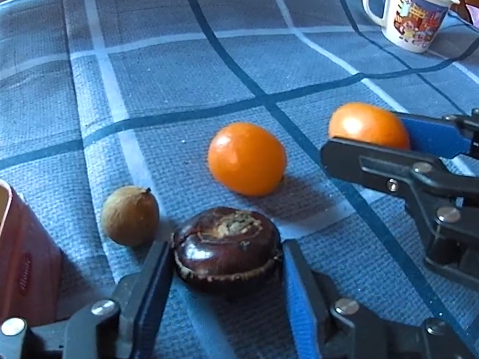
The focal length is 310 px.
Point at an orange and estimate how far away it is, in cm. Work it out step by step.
Pixel: (246, 157)
Opposite edges: (214, 137), (280, 181)
Size in the image = sqrt((280 - 214)^2 + (181 - 137)^2) = 79 px
True size: about 3.9 cm
Distance from the camera = focal length * true size / size in the image = 310 * 3.9 / 79 = 15.3 cm
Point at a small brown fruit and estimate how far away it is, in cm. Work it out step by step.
Pixel: (130, 214)
Opposite edges: (125, 245), (135, 186)
Size in the image = sqrt((135 - 125)^2 + (245 - 186)^2) = 60 px
True size: about 2.7 cm
Distance from the camera = focal length * true size / size in the image = 310 * 2.7 / 60 = 13.9 cm
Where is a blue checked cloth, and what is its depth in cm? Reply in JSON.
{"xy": [71, 92], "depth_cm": 21.1}
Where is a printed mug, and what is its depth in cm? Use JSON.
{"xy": [416, 5], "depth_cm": 28.8}
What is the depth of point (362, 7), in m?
0.36
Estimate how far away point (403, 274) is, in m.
0.13
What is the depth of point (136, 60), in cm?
24.3
